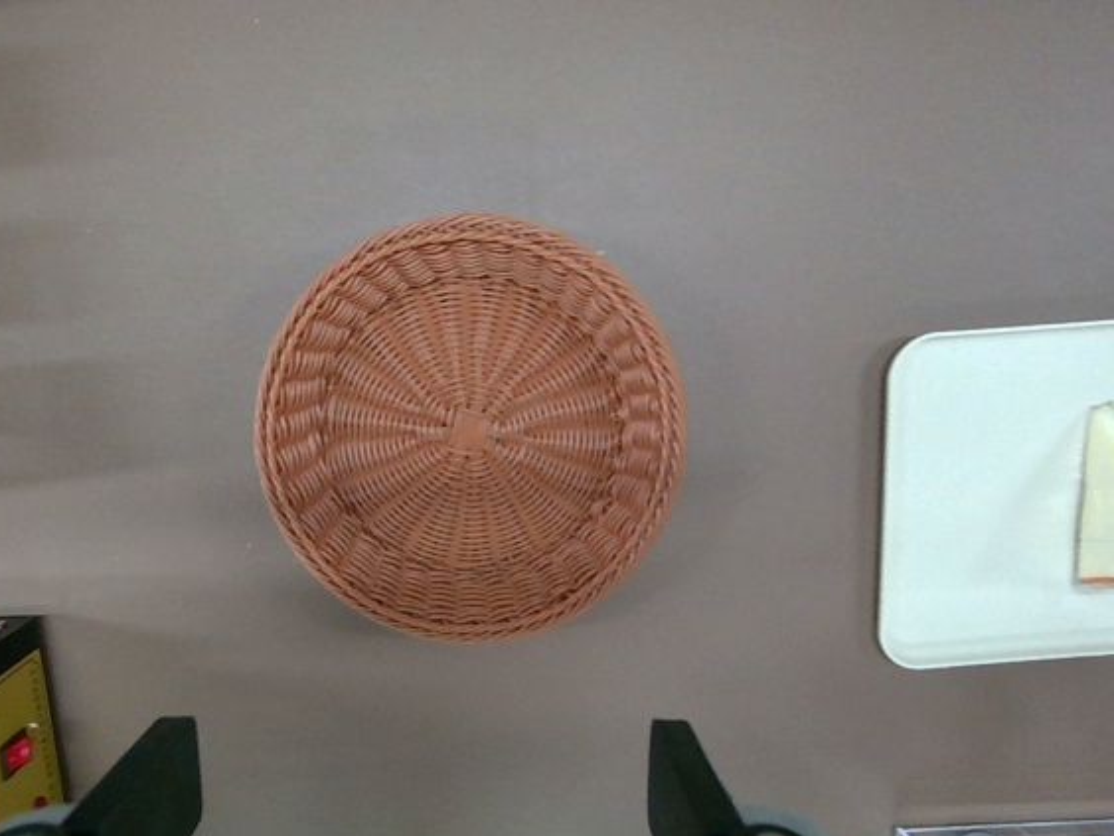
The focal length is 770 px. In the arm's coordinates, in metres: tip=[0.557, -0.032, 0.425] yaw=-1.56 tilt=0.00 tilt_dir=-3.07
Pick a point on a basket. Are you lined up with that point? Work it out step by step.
Basket: pixel (473, 423)
Where the gripper would land: (467, 460)
Offset right in the picture ≈ 0.004 m
Offset up in the picture ≈ 0.027 m
Picture right, in the arm's axes = (cos(yaw), sin(yaw)) = (cos(-1.56), sin(-1.56)) = (0.011, -1.000)
Picture up, in the arm's axes = (-sin(yaw), cos(yaw)) = (1.000, 0.011)
Move = offset right × picture right + offset up × picture up = 0.004 × (0.011, -1.000) + 0.027 × (1.000, 0.011) = (0.027, -0.004) m
Goal = tip + move = (0.557, -0.032) + (0.027, -0.004) = (0.584, -0.036) m
Length of the move = √(0.027² + (-0.004)²) = 0.027 m
Lined up (within 0.02 m)? 0.027 ≥ 0.02, so no
